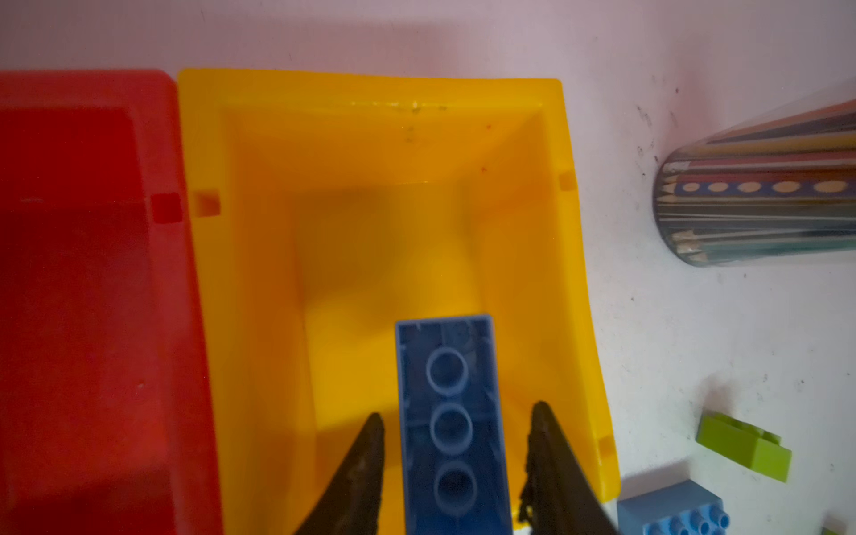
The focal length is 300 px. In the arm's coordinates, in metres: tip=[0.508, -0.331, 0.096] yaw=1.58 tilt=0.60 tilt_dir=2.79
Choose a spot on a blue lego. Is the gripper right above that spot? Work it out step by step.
Blue lego: at (444, 353)
Spot straight below the gripper: (427, 436)
Offset right in the image ≈ 0.005 m
Offset up in the image ≈ 0.024 m
Image right, in the arm's axes = (cos(yaw), sin(yaw)) = (cos(1.58), sin(1.58)) = (-0.009, 1.000)
Image up, in the arm's axes = (-sin(yaw), cos(yaw)) = (-1.000, -0.009)
Move = offset right × image right + offset up × image up = 0.005 × (-0.009, 1.000) + 0.024 × (-1.000, -0.009) = (-0.024, 0.005) m
New position = tip + move = (0.508, -0.331) + (-0.024, 0.005) = (0.484, -0.326) m
Length of the move = √((-0.024)² + 0.005²) = 0.025 m
Lined up (within 0.02 m)? 0.025 ≥ 0.02, so no
